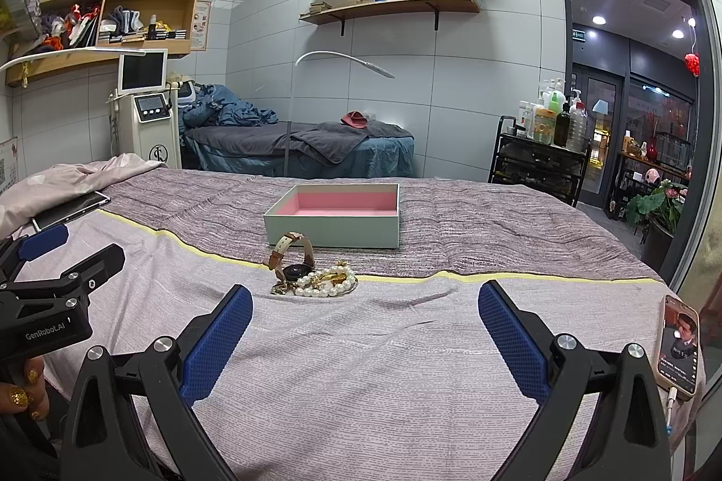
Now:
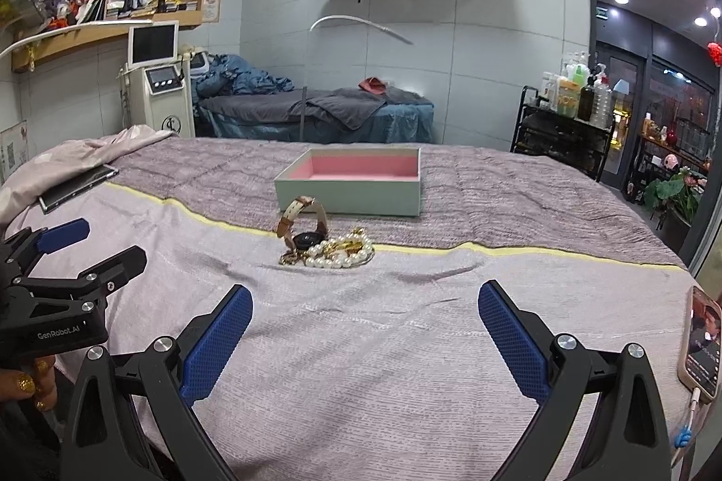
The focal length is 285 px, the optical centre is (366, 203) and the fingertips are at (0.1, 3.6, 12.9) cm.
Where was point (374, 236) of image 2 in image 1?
[357, 268]
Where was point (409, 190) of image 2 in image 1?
[388, 224]
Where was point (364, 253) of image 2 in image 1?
[348, 283]
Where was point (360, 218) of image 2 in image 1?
[344, 251]
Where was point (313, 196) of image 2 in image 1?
[300, 232]
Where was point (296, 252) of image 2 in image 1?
[286, 283]
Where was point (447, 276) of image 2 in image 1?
[423, 302]
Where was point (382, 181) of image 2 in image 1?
[363, 216]
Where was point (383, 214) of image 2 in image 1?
[365, 247]
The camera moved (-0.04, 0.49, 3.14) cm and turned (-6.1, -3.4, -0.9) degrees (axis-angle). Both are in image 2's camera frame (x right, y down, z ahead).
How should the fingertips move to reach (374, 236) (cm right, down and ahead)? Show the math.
Same point in image 1: (357, 268)
Lens distortion: small
Without the rotation = (357, 268) rotated by (6.1, 3.4, 0.9) degrees = (373, 237)
Shift in x = 373 − 374 = -1 px, too small to triangulate
Estimated depth ≈ 32.7 cm
Right of the camera = (x − centre x) × depth ÷ focal length = (374 − 366) × 32.7 ÷ 285 = 0.9 cm
Down from the camera = (y − centre y) × depth ÷ focal length = (236 − 203) × 32.7 ÷ 285 = 3.8 cm
Offset = (right, down, depth) − fingertips = (0.9, 3.8, 32.7) − (0.1, 3.6, 12.9) = (0.8, 0.2, 19.8) cm
Would closing now pinch that exact spot? no
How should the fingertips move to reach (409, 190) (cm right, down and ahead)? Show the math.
Same point in image 1: (388, 224)
Lens distortion: small
Without the rotation = (388, 224) rotated by (6.1, 3.4, 0.9) degrees = (405, 194)
Shift in x = 405 − 409 = -4 px, too small to triangulate
Estimated depth ≈ 34.8 cm
Right of the camera = (x − centre x) × depth ÷ focal length = (409 − 366) × 34.8 ÷ 285 = 5.3 cm
Down from the camera = (y − centre y) × depth ÷ focal length = (190 − 203) × 34.8 ÷ 285 = -1.6 cm
Offset = (right, down, depth) − fingertips = (5.3, -1.6, 34.8) − (0.1, 3.6, 12.9) = (5.2, -5.2, 21.9) cm
Would closing now pinch that exact spot? no
